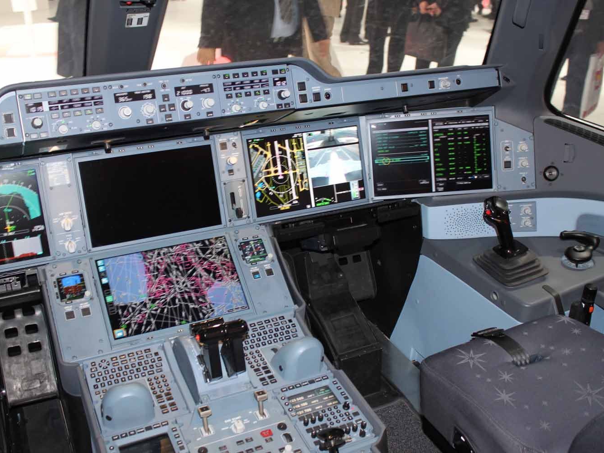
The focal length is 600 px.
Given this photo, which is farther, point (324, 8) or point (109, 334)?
point (324, 8)

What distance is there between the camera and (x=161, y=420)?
207 cm

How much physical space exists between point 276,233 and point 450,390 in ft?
4.00

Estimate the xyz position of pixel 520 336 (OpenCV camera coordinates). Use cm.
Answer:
(76, 38, 210)

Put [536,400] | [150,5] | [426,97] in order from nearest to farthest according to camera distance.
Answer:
[536,400] < [150,5] < [426,97]

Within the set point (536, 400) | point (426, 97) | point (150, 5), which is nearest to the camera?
point (536, 400)

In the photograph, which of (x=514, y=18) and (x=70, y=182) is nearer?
(x=70, y=182)

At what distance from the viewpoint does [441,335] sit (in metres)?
2.96

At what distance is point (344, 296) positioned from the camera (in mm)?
3102

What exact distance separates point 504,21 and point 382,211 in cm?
111

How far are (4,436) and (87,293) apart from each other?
25.7 inches

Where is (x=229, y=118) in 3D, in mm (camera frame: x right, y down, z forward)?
(-294, -441, 2457)

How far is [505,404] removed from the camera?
1.78 m

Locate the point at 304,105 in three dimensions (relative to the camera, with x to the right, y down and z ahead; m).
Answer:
(0.01, -0.51, 2.53)

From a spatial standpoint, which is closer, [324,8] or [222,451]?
[222,451]

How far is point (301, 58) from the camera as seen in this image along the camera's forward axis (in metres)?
2.53

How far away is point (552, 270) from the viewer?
269 cm

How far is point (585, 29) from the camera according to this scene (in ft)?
9.85

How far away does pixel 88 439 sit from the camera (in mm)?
2323

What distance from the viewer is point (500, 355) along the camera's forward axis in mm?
1999

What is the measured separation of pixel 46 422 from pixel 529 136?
104 inches

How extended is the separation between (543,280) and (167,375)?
1.60 m

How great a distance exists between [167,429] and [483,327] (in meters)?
1.43
